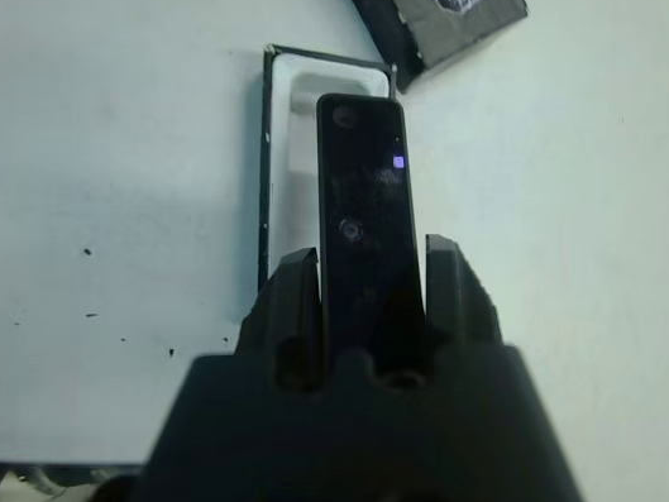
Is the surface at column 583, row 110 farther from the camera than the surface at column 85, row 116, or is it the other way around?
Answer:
the surface at column 583, row 110
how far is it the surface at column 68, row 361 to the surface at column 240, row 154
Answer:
about 102 mm
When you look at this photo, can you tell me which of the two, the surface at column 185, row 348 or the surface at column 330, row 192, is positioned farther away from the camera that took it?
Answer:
the surface at column 185, row 348
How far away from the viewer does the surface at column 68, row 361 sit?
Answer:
about 148 mm
